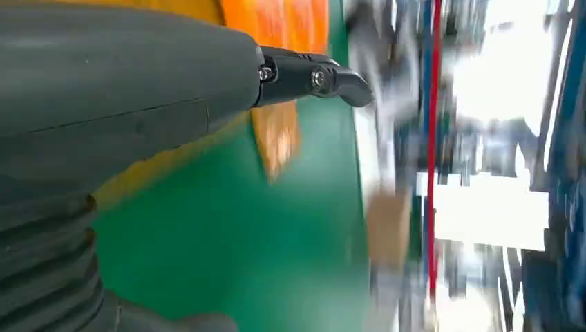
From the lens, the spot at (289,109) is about 494 mm away.
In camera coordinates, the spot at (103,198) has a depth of 236 mm.
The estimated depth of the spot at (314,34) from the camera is 434 mm.
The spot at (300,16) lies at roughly 398 mm from the camera.
